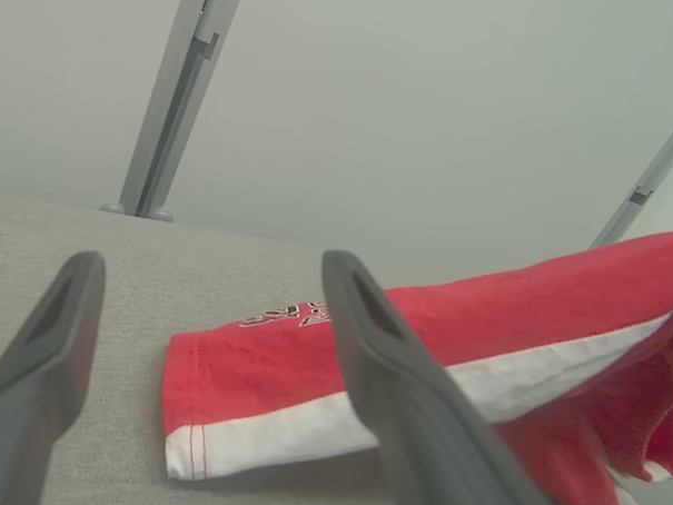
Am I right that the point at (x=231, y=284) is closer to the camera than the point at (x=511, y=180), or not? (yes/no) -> Yes
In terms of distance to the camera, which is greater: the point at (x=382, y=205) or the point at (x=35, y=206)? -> The point at (x=382, y=205)
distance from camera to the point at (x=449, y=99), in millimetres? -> Around 888 mm
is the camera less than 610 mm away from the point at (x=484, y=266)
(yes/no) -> No
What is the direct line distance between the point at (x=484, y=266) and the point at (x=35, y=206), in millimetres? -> Around 912 mm
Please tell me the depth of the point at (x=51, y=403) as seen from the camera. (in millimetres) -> Around 74 mm
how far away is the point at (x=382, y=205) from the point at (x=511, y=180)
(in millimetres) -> Around 262 mm
